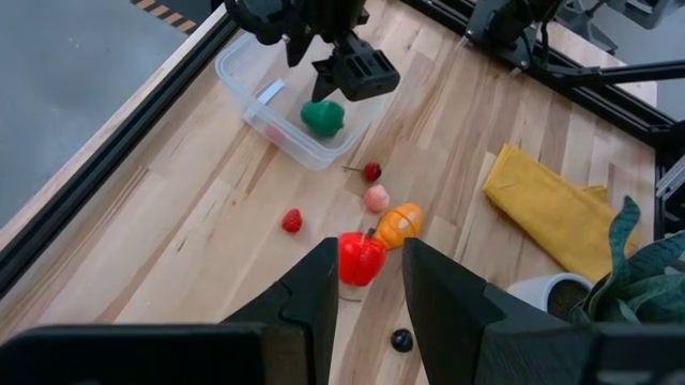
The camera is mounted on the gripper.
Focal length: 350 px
Question: quick q: pixel (23, 251) under 10 centimeters from the cam? True or false?
Answer: false

Question: quick q: pixel (447, 29) under 100 centimeters from the cam? True or false?
Answer: true

Question: quick q: pixel (341, 322) under 90 centimeters from the cam? True or false?
Answer: true

